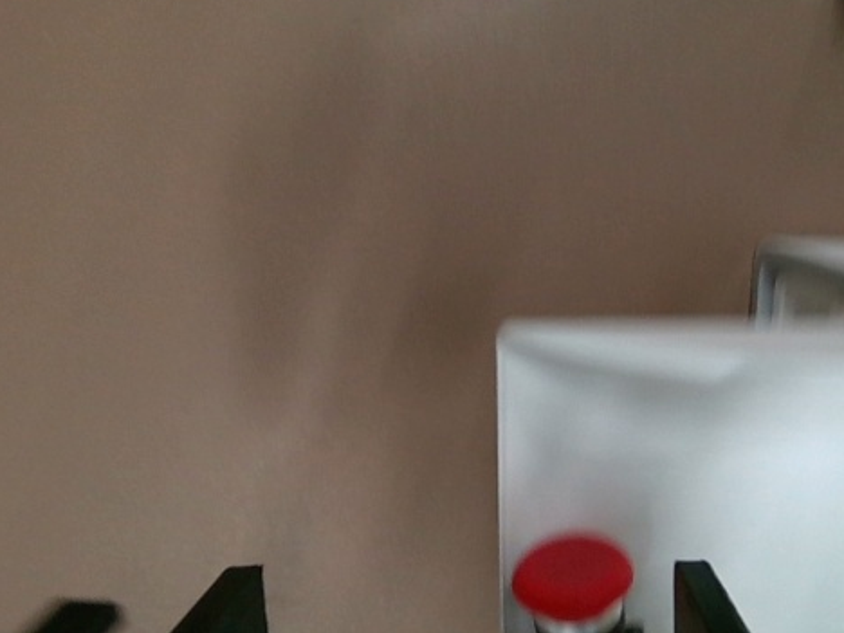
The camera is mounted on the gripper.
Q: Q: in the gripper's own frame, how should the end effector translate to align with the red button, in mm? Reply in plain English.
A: Slide 29 mm to the right and 30 mm down.
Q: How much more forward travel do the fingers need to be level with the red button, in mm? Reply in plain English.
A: Approx. 56 mm.
